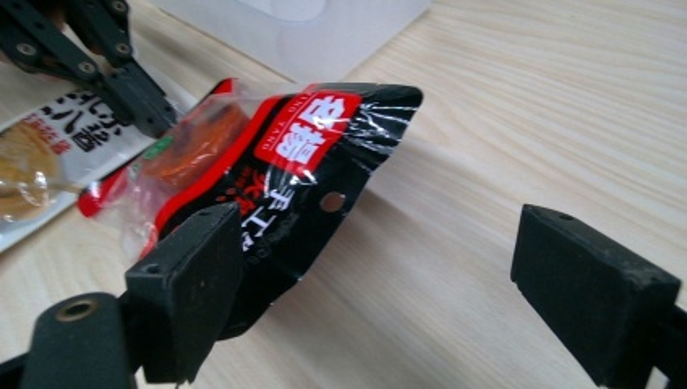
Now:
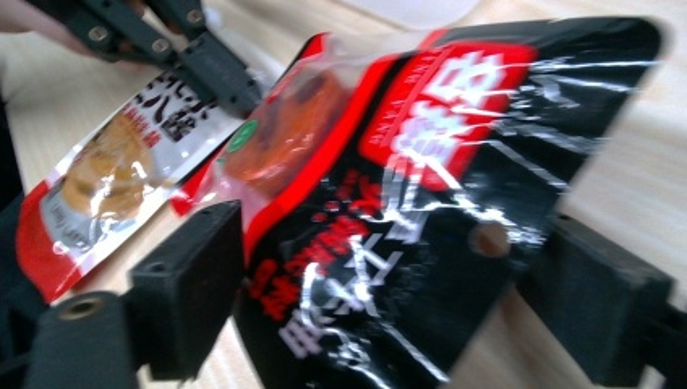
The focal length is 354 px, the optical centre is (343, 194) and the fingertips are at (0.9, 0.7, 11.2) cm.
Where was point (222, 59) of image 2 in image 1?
[145, 86]
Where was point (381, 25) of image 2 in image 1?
[277, 76]
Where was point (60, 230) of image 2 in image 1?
out of view
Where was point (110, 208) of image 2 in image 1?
[6, 208]
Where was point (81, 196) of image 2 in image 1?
out of view
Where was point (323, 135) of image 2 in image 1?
[226, 145]
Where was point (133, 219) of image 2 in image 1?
[30, 220]
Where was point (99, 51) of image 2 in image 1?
[20, 62]
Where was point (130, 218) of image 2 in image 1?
[27, 218]
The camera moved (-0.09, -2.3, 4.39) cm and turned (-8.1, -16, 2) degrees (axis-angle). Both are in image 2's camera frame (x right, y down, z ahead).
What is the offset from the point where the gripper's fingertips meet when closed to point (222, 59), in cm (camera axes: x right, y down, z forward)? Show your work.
Match in image 1: (145, 86)
Lens distortion: small, but the point shifts too little to triangulate reliably
Depth by eye ≈ 15.8 cm
Right of the camera = (x - centre x) · depth / focal length = (222 - 343) · 15.8 / 354 = -5.4 cm
Down from the camera = (y - centre y) · depth / focal length = (59 - 194) · 15.8 / 354 = -6.0 cm
From the fingertips = (right, down, depth) - fingertips = (-5.4, -6.0, 15.8) - (0.9, 0.7, 11.2) = (-6.3, -6.7, 4.6) cm
Between the fingers? no
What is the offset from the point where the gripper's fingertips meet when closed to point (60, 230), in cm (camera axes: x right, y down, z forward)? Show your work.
Match in image 1: out of view, so can't triangulate
Depth by eye ≈ 17.2 cm
Right of the camera ≈ -13.9 cm
Down from the camera ≈ 1.8 cm
From the fingertips = (right, down, depth) - fingertips = (-13.9, 1.8, 17.2) - (0.9, 0.7, 11.2) = (-14.8, 1.1, 6.0) cm
Between the fingers? no
